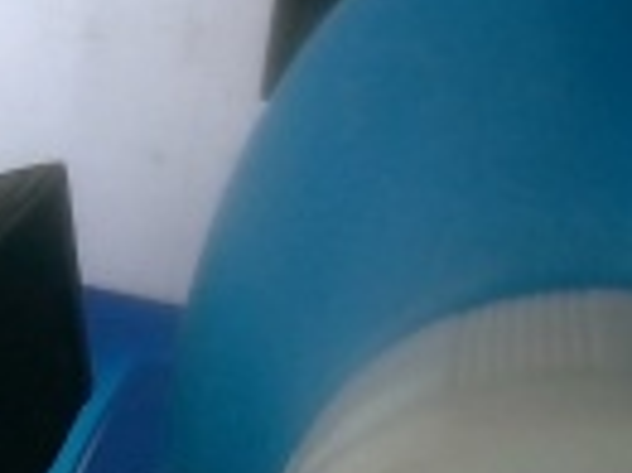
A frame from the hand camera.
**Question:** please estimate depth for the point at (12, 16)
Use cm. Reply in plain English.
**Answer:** The estimated depth of the point at (12, 16) from the camera is 38 centimetres.

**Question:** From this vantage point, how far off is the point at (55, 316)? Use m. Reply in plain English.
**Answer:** The point at (55, 316) appears at a camera distance of 0.11 metres.

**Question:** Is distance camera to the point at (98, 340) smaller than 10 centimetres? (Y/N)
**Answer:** N

